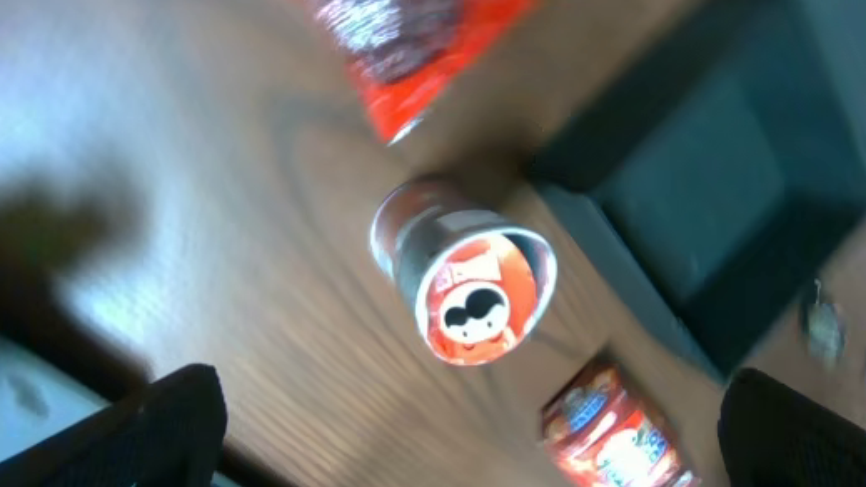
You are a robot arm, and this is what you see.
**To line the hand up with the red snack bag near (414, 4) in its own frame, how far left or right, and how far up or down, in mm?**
left 27 mm, up 42 mm

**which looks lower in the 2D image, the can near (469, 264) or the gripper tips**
the gripper tips

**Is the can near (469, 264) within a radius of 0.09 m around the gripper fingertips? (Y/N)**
N

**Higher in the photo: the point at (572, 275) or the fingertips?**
the point at (572, 275)

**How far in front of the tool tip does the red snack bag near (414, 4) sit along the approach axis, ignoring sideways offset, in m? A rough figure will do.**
roughly 0.22 m

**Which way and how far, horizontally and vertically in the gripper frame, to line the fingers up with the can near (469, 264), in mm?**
right 1 mm, down 72 mm

